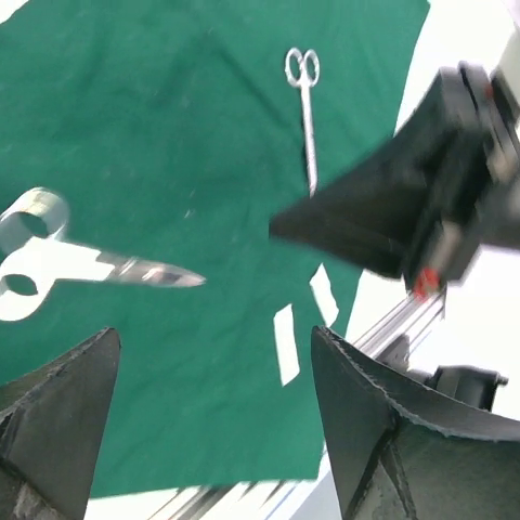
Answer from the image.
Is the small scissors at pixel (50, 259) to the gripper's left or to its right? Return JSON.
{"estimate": "left"}
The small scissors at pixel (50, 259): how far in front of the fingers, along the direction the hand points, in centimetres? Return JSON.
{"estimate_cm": 6.4}
